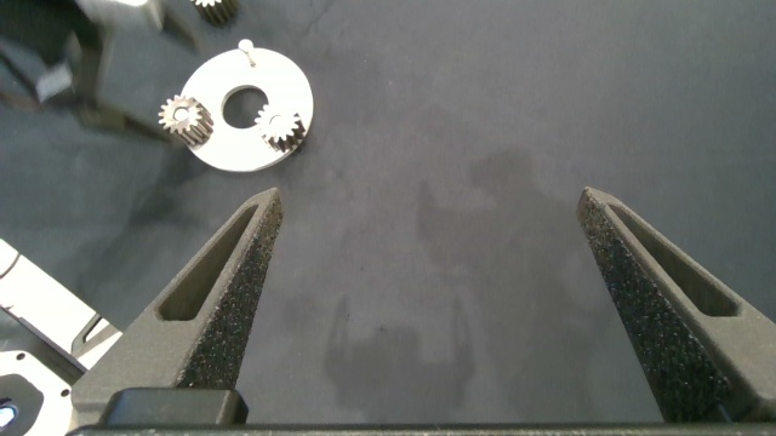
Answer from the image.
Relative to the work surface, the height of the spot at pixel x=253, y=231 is 27.0 centimetres.
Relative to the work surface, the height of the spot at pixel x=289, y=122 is 2.1 centimetres.
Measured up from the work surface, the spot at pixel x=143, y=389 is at 30.3 centimetres.
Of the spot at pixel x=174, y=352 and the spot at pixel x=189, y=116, the spot at pixel x=189, y=116 is lower.
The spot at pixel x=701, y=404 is 29.2 centimetres above the work surface.
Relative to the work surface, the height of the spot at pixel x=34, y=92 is 13.4 centimetres.
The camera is 37.1 centimetres above the work surface.
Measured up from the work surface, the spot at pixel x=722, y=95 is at 0.0 centimetres.
